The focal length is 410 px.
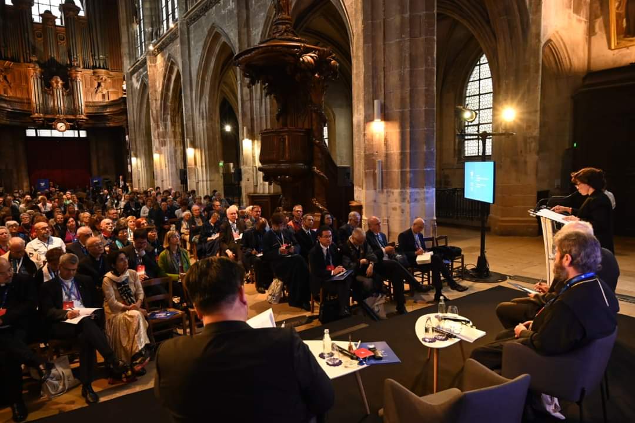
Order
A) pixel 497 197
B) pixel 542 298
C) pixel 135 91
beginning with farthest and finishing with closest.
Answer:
pixel 135 91, pixel 497 197, pixel 542 298

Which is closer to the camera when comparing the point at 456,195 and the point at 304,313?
the point at 304,313

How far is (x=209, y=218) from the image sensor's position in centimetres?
873

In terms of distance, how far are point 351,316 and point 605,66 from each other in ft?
35.7

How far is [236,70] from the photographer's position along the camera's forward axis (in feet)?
57.0

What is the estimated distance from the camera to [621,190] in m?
10.3

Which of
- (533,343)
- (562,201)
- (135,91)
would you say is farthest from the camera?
(135,91)

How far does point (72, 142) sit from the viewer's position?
88.9 ft

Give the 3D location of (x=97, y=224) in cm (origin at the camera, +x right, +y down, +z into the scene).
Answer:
(-373, 21, 687)

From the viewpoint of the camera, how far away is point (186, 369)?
4.79 ft

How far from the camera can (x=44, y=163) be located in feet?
85.8

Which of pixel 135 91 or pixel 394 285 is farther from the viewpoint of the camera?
pixel 135 91

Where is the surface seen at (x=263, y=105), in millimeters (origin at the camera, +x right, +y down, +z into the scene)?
(-1686, -3325, 12727)

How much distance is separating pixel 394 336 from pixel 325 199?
193 inches

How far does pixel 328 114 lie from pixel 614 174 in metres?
13.5

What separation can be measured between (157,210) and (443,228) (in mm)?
8258

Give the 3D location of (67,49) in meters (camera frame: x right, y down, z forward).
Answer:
(-15.60, -10.16, 25.39)

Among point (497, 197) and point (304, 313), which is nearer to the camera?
point (304, 313)

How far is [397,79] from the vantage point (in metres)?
7.82

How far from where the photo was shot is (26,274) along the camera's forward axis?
12.7 feet

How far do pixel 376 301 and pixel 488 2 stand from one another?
9.11 m

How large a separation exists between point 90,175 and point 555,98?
27498mm

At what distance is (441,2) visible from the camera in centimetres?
1190
